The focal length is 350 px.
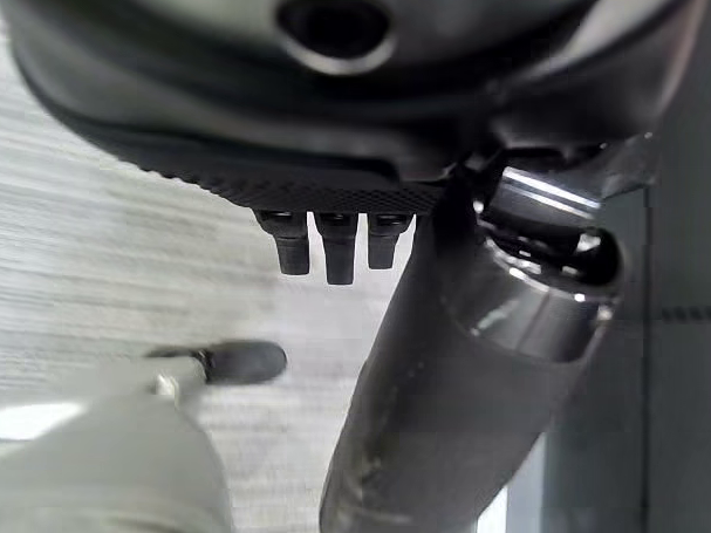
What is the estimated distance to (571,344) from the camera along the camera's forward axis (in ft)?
0.176

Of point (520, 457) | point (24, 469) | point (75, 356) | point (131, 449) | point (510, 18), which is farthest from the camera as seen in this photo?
point (75, 356)

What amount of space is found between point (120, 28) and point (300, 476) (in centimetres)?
61.3

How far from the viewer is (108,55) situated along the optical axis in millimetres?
46

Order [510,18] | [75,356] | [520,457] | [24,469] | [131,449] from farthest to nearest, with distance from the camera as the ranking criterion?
[75,356], [131,449], [24,469], [520,457], [510,18]

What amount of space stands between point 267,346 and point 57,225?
31.8 centimetres

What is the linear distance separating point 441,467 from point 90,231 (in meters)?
0.588

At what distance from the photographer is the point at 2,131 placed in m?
0.494

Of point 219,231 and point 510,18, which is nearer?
point 510,18

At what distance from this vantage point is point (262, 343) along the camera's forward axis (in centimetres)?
55.1

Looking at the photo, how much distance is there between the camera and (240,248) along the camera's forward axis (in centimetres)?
56.3

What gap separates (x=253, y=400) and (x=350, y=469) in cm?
50.9

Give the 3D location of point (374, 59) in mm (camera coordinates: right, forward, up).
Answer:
(2, 46, 26)

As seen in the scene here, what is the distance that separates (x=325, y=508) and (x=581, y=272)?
3.37 inches

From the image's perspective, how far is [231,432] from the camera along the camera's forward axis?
52.4cm

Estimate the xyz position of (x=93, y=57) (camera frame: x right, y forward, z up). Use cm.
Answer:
(-3.2, 4.7, 2.6)

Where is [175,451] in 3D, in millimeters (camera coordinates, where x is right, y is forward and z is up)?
(-113, 228, -116)

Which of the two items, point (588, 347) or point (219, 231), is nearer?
point (588, 347)

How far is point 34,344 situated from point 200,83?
0.589 metres

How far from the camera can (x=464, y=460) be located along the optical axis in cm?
6.5

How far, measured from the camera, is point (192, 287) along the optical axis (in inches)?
21.13

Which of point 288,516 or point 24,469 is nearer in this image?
point 24,469

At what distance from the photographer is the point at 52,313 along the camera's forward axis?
0.485 m
